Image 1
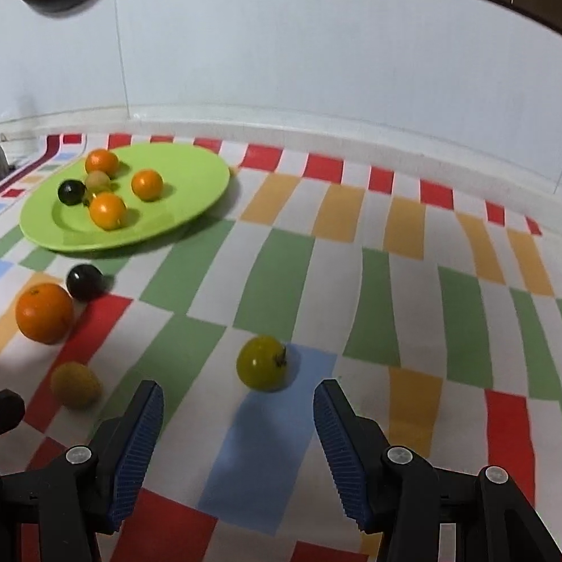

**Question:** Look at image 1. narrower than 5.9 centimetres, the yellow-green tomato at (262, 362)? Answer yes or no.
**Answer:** Yes

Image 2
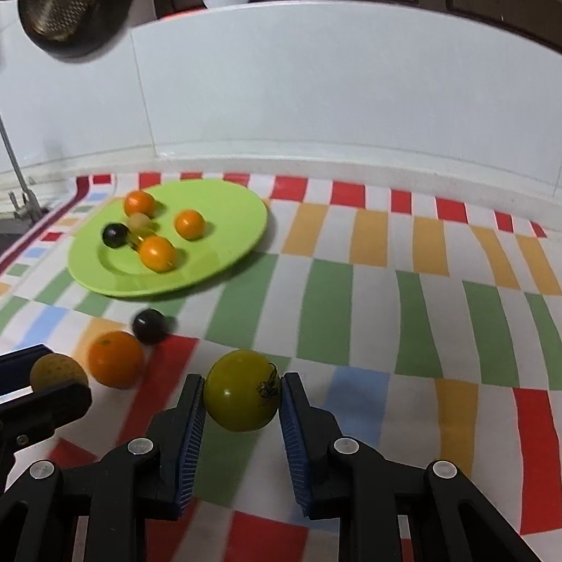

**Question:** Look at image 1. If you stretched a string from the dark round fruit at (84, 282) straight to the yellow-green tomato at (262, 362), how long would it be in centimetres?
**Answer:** 13.7

